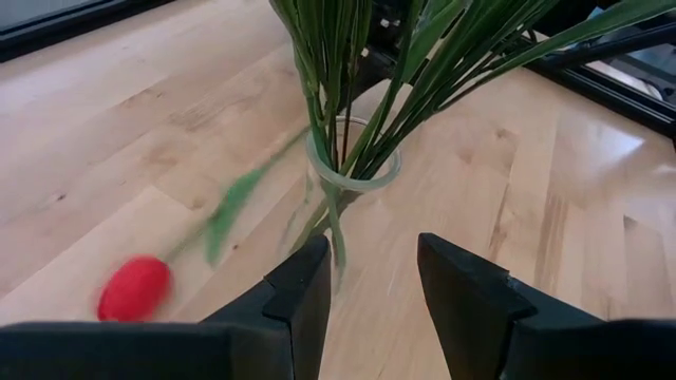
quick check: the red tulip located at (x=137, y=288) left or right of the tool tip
My answer: left.
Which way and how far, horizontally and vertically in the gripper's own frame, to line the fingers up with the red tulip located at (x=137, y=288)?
It's 14.5 cm left and 8.1 cm down.
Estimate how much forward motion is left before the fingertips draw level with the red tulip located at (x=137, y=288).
Around 9.4 cm to go.
